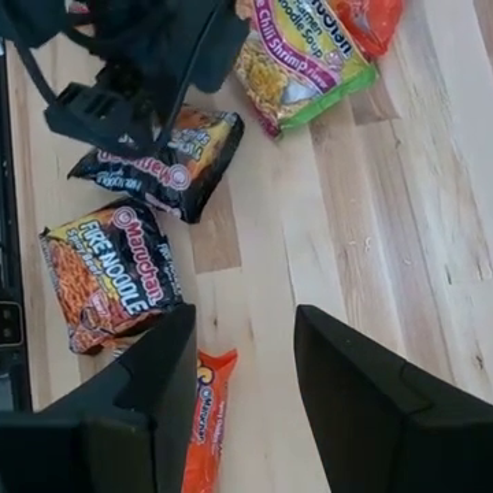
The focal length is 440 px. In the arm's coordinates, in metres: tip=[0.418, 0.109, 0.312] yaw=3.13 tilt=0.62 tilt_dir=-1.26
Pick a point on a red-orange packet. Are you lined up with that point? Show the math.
Red-orange packet: at (214, 367)
Spot straight below the gripper: (291, 345)
Gap right in the image ≈ -0.067 m
Gap up in the image ≈ -0.020 m
Image right, in the arm's axes = (cos(yaw), sin(yaw)) = (cos(3.13), sin(3.13)) = (-1.000, 0.012)
Image up, in the arm's axes = (-sin(yaw), cos(yaw)) = (-0.012, -1.000)
Move = gap right * image right + gap up * image up = -0.067 * (-1.000, 0.012) + (-0.020) * (-0.012, -1.000) = (0.067, 0.019) m
Goal = tip + move = (0.418, 0.109) + (0.067, 0.019) = (0.485, 0.128) m
Length of the move = sqrt(0.067^2 + 0.019^2) = 0.070 m
Lined up (within 0.02 m)? 0.070 >= 0.02, so no
